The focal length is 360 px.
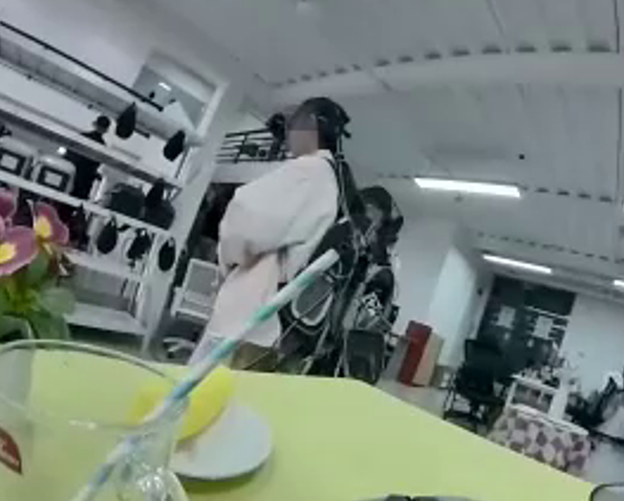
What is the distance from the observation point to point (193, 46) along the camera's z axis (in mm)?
3516

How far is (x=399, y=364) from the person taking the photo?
15.826 ft

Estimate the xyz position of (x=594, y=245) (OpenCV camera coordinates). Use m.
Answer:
(3.849, -0.226, 4.021)

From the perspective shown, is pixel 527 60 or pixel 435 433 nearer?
pixel 435 433

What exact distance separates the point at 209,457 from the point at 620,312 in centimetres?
573.7

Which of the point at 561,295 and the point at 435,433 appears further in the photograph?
the point at 561,295

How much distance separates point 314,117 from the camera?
1.20 metres

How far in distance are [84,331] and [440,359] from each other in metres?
4.33

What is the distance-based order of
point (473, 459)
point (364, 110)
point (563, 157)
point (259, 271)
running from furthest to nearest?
point (364, 110)
point (563, 157)
point (259, 271)
point (473, 459)

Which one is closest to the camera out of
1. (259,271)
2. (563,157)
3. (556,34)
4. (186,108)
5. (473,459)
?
(473,459)

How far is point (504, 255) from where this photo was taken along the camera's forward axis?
473.1cm

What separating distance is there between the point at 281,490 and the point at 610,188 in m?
4.05

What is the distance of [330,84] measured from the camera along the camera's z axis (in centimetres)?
345.1

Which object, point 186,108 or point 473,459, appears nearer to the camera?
point 473,459

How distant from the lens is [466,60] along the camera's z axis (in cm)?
240.3

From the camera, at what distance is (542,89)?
2.30m

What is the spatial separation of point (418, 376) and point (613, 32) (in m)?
4.42

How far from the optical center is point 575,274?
4.14 meters

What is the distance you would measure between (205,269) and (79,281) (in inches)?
68.66

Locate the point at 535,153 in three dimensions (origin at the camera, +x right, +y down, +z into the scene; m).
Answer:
(2.089, -1.041, 3.061)

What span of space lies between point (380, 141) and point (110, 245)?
303.5 centimetres

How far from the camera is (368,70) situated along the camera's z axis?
2.98 m

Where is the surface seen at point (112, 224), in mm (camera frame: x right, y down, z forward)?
(-1592, -243, 2888)
